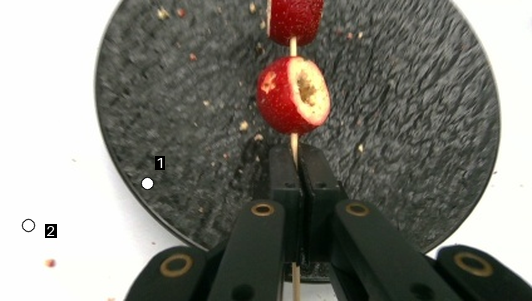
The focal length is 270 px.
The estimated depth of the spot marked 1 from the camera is 114 mm.
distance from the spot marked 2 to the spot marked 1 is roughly 64 mm
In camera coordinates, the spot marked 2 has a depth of 124 mm.
